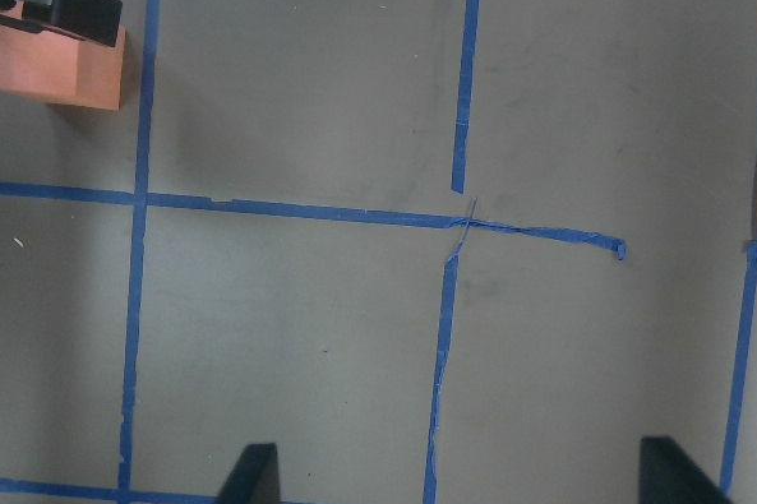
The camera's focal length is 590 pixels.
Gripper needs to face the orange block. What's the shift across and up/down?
25.6 cm to the left and 14.8 cm up
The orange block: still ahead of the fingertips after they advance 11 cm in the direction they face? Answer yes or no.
yes
